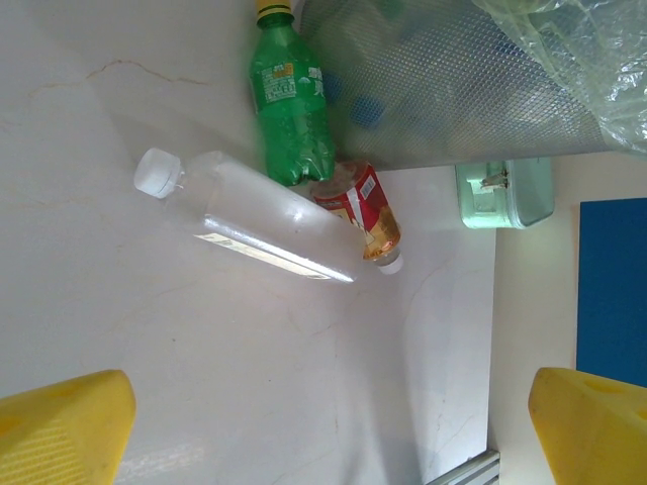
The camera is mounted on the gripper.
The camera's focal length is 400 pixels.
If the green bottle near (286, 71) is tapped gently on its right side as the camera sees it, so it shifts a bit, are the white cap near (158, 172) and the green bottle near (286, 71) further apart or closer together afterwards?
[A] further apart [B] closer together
[B]
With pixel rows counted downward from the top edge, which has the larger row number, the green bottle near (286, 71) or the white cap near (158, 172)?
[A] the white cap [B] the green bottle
[A]
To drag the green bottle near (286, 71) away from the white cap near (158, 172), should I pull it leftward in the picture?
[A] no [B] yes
[A]
